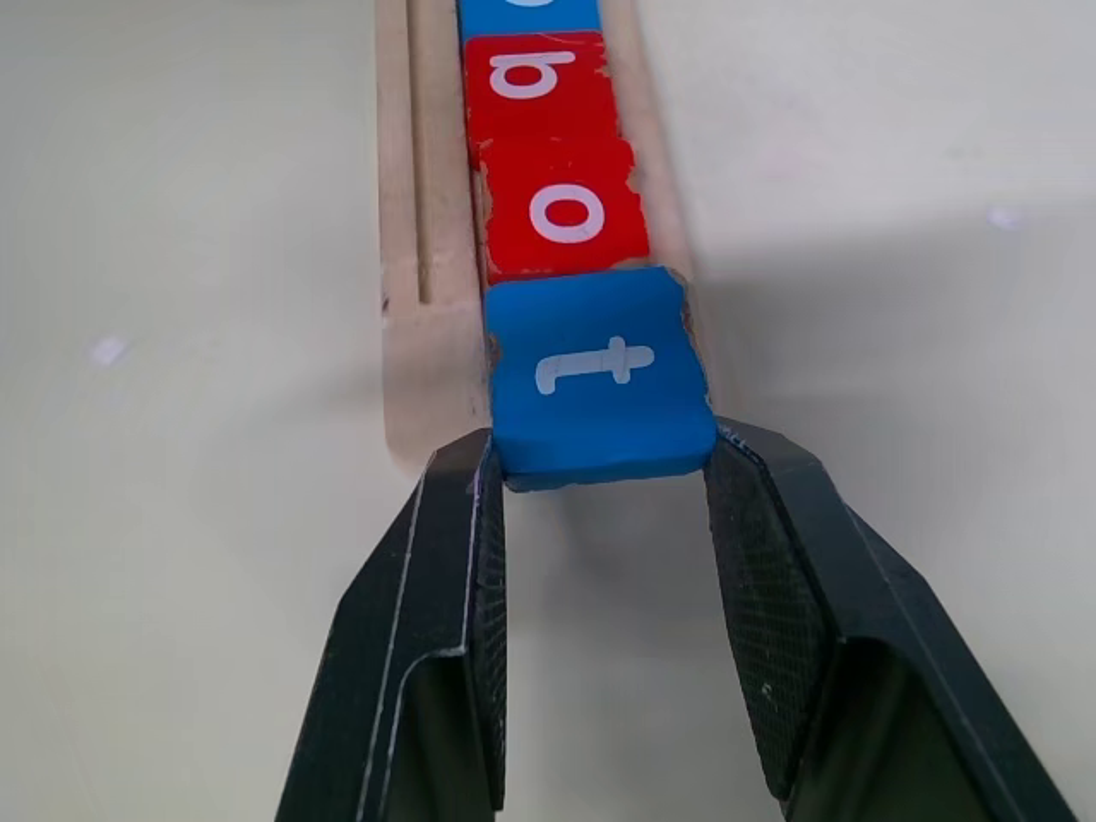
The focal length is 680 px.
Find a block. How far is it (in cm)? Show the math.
Pixel: (600, 389)
Opposite edges: (492, 389), (700, 366)
Apparent span = sqrt((700 - 492)^2 + (389 - 366)^2) = 209 px
Real span: about 3.0 cm
Distance from the camera = focal length * real span / apparent span = 680 * 3.0 / 209 = 9.8 cm
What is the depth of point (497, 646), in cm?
7.0
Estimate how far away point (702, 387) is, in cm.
9.5
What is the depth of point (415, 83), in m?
0.143
